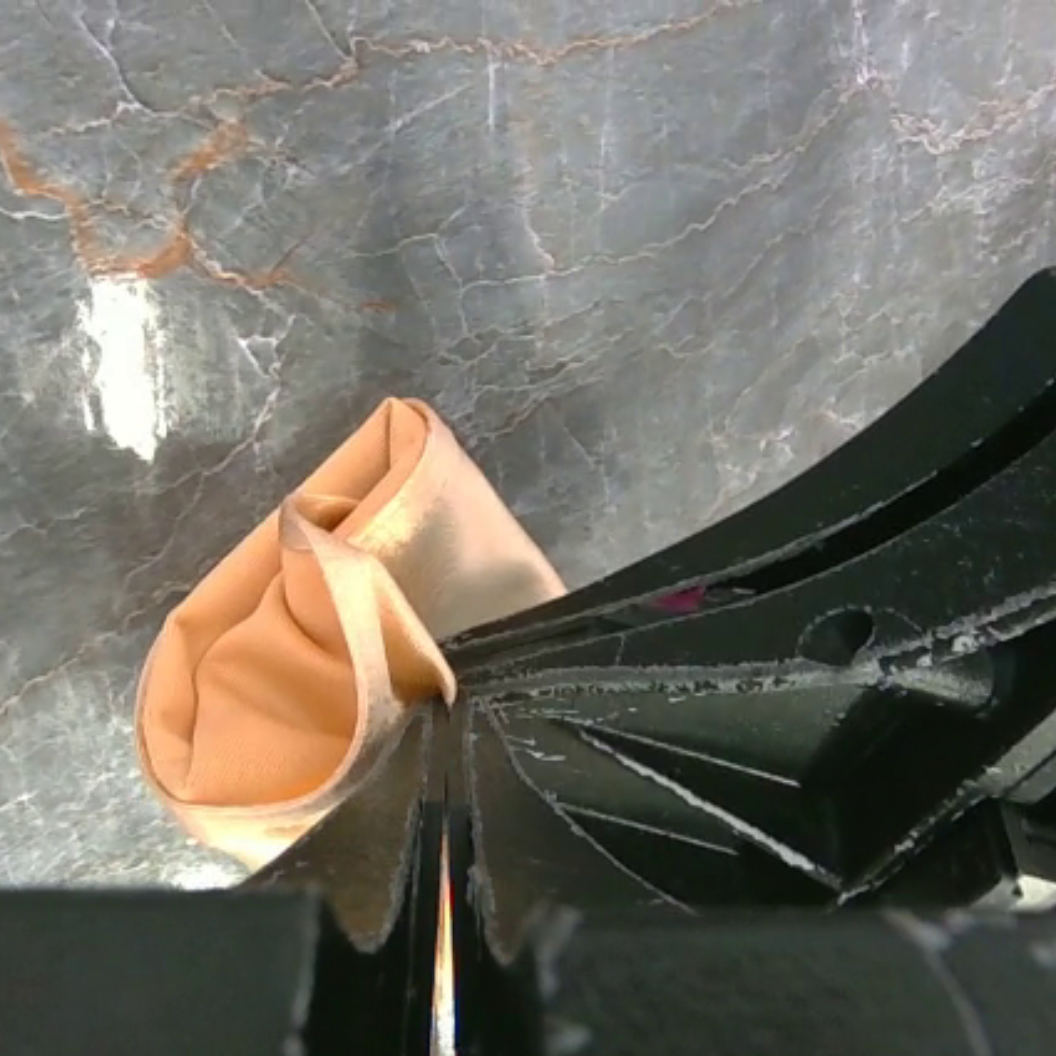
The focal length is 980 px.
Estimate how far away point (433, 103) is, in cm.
15.3
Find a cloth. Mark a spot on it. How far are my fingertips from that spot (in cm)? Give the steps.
Where the fingertips would meet: pixel (448, 722), depth ≈ 14.9 cm
Cloth: pixel (282, 682), depth ≈ 15.5 cm
Ahead = object depth − fingertip depth = 15.5 − 14.9 = 0.6 cm
Right of the fingertips ≈ -2.6 cm
Down from the fingertips ≈ -0.6 cm
Straight-line distance = √(ahead² + right² + down²) = √(0.6² + (-2.6)² + (-0.6)²) = 2.7 cm
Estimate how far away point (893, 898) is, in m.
0.140
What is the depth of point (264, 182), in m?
0.143
